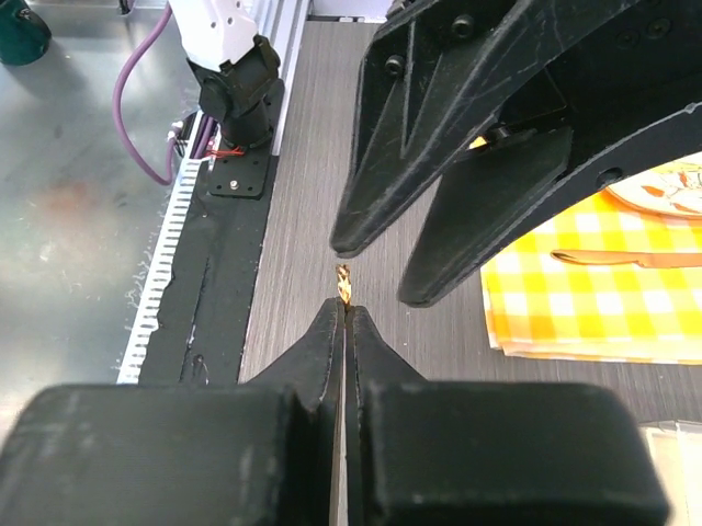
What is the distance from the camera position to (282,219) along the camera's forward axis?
527mm

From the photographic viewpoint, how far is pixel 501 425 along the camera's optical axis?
33 mm

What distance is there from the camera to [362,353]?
9.8 centimetres

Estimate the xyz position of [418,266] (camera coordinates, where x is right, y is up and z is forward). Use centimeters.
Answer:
(2.5, -0.2, 16.6)

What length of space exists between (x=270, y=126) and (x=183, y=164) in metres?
0.125

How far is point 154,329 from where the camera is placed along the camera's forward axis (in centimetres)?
47.3

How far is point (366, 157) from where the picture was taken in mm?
150

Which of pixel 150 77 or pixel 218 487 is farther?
pixel 150 77

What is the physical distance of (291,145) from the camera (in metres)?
0.574

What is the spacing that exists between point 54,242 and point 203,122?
0.245m

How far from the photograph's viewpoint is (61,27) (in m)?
0.683

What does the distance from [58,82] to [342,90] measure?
425 millimetres

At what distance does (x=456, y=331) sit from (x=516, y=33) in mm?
382

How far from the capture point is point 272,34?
66.0cm

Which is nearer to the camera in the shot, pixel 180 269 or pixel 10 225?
pixel 180 269

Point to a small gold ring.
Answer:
[343,283]

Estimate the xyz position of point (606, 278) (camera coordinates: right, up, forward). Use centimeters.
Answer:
(28.3, -1.8, 47.6)

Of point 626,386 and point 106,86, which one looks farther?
point 106,86
